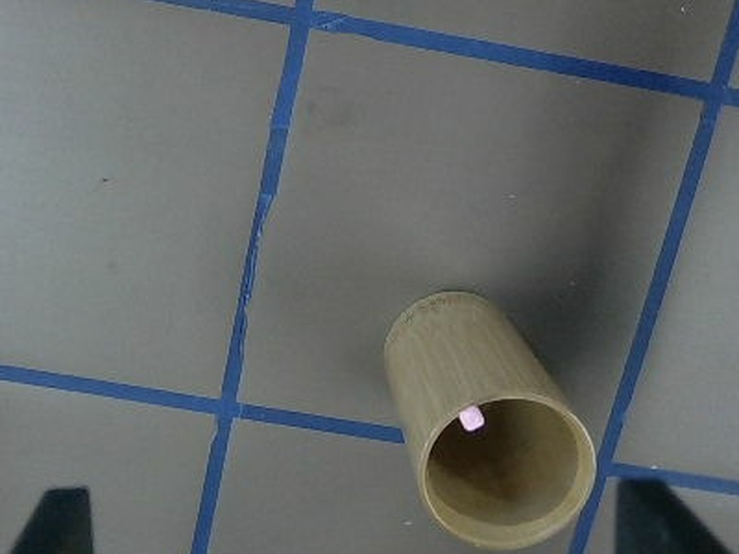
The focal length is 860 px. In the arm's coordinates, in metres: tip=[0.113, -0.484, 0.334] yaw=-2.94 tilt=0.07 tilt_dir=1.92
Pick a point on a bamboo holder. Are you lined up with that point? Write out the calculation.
Bamboo holder: at (505, 482)
Spot straight below the gripper: (300, 189)
Offset right in the image ≈ 0.101 m
Offset up in the image ≈ -0.142 m
Image right, in the arm's axes = (cos(yaw), sin(yaw)) = (cos(-2.94), sin(-2.94)) = (-0.980, -0.200)
Image up, in the arm's axes = (-sin(yaw), cos(yaw)) = (0.200, -0.980)
Move = offset right * image right + offset up * image up = 0.101 * (-0.980, -0.200) + (-0.142) * (0.200, -0.980) = (-0.127, 0.119) m
Target = tip + move = (0.113, -0.484) + (-0.127, 0.119) = (-0.014, -0.365) m
Length of the move = sqrt((-0.127)^2 + 0.119^2) = 0.174 m
Lined up (within 0.02 m)? 0.174 >= 0.02, so no
